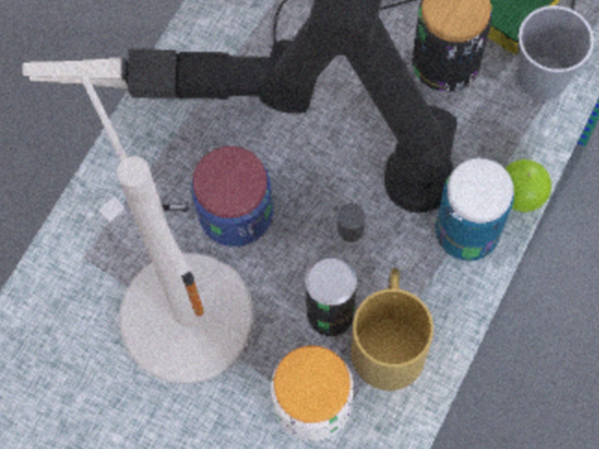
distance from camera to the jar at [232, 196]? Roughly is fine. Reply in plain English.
Estimated at 1.4 m.
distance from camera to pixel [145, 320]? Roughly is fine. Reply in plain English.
Estimated at 1.5 m.
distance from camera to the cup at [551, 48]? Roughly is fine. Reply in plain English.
Estimated at 1.5 m.
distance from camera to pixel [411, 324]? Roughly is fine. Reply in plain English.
Estimated at 1.4 m.
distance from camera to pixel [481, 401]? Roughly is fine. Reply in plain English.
Estimated at 2.3 m.
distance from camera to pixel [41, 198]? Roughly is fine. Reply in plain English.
Estimated at 2.5 m.
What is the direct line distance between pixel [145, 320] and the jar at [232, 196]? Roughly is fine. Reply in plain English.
It's about 0.2 m.
